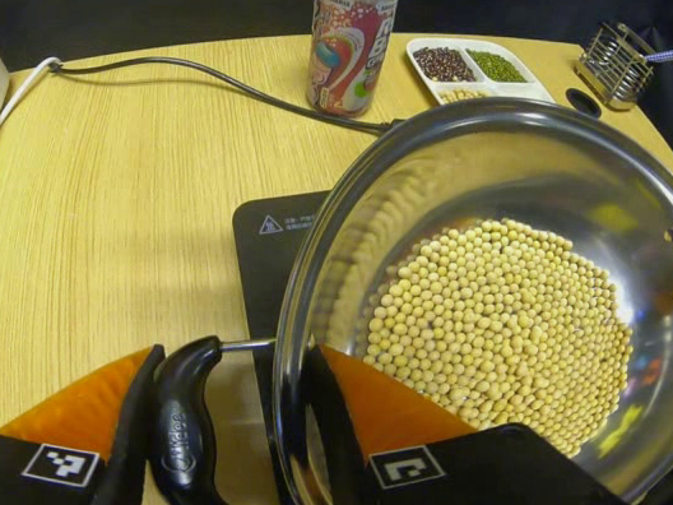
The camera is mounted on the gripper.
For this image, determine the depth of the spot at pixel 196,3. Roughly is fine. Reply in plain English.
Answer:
Its depth is about 37 cm.
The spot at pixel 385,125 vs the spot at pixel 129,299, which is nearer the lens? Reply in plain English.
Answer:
It's the spot at pixel 129,299.
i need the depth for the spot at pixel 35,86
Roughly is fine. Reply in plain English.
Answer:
Depth: 29 cm.
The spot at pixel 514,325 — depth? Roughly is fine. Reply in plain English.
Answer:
The camera is 19 cm from the spot at pixel 514,325.
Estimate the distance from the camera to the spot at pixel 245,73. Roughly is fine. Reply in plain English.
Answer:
I'd estimate 34 cm.
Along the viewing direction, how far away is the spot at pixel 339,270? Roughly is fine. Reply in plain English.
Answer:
The spot at pixel 339,270 sits about 16 cm away.
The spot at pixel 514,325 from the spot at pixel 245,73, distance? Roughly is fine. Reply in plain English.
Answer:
Around 32 cm.
